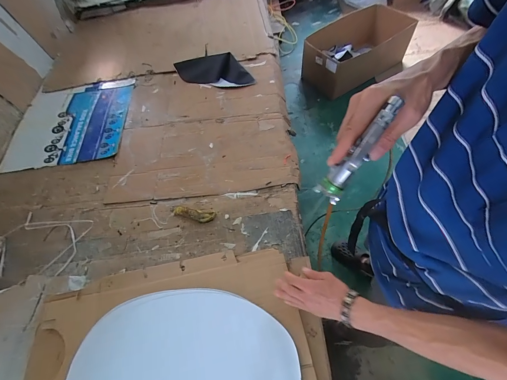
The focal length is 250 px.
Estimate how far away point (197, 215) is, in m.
0.764
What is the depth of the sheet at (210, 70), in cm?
113.0
